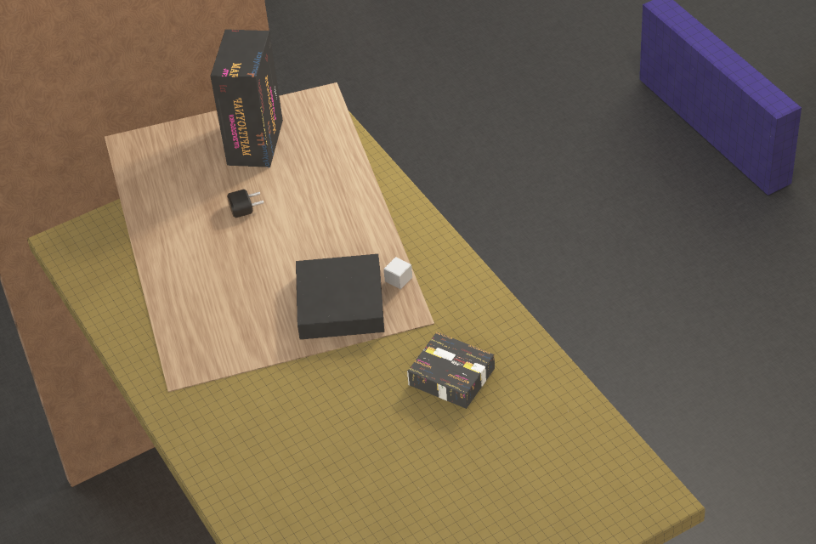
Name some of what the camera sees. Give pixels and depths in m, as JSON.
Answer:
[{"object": "box", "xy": [339, 297], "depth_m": 2.277}]

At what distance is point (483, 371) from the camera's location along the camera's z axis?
2.18 metres

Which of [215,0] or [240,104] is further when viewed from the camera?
[215,0]

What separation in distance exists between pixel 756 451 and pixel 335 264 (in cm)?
117.7

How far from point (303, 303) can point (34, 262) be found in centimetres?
73.0

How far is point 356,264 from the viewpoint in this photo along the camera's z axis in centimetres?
231.5

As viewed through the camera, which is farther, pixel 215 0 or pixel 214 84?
pixel 215 0

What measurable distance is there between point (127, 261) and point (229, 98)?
10.38 inches

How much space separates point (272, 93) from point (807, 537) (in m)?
1.27

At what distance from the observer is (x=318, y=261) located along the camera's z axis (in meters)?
2.32

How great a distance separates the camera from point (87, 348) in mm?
3016

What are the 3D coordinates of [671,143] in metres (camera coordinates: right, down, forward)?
(0.565, -0.276, 3.758)

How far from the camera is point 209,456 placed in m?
2.15

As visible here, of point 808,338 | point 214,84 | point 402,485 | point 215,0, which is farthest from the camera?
point 808,338

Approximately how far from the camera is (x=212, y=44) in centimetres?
274.4

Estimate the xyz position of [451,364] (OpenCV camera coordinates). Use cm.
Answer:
(5.5, 11.5, 218.9)

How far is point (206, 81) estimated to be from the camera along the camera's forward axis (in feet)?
9.14

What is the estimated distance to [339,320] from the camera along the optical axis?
224.9 centimetres
